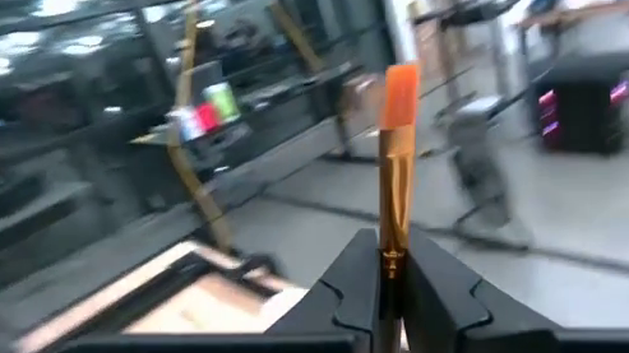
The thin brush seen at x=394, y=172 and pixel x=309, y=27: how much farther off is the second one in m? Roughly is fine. approximately 4.1 m
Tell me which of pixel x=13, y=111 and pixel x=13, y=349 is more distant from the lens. pixel x=13, y=111
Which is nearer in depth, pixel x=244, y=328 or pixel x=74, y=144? pixel x=244, y=328
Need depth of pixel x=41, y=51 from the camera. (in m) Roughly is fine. approximately 3.1 m
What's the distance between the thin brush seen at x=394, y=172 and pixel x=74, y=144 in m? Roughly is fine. approximately 3.7 m
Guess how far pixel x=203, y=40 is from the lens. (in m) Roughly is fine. approximately 3.7 m
